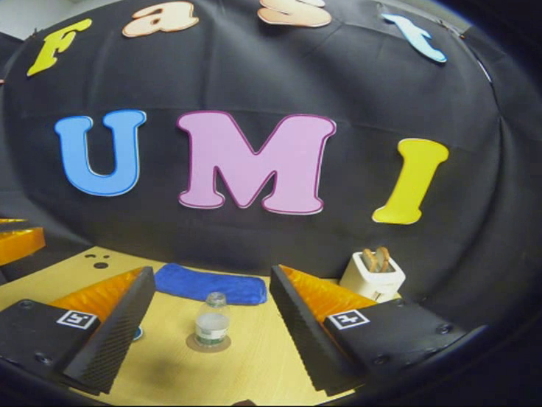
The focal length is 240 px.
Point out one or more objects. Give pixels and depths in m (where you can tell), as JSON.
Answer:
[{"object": "clear water bottle", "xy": [212, 321]}, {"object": "white toaster", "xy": [372, 276], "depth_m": 0.599}, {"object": "wooden table", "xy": [182, 380]}, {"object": "teacup", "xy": [138, 335]}, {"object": "blue cloth", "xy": [212, 286], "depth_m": 0.688}]

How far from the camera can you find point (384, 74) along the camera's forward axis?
19.88 inches

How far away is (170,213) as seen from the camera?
2.112ft

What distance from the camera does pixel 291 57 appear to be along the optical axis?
1.607 ft

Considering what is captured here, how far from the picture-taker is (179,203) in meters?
0.631

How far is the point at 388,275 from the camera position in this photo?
23.86 inches

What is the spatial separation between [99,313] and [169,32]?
0.715m

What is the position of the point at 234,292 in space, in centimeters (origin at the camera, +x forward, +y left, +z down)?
(67.8, 9.9, 31.5)

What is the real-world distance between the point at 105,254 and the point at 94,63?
81.4cm

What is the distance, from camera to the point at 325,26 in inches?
17.71

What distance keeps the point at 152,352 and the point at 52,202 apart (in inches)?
27.12

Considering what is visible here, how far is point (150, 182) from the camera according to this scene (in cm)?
60.1

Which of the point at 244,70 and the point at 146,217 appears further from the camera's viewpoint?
the point at 146,217

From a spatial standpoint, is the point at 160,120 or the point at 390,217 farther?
the point at 390,217

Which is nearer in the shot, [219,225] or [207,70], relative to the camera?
[207,70]

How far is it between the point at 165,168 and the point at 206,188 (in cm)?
13.3

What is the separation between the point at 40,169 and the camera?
0.519 m

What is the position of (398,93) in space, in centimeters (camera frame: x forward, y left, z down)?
(52.6, -38.8, -32.9)
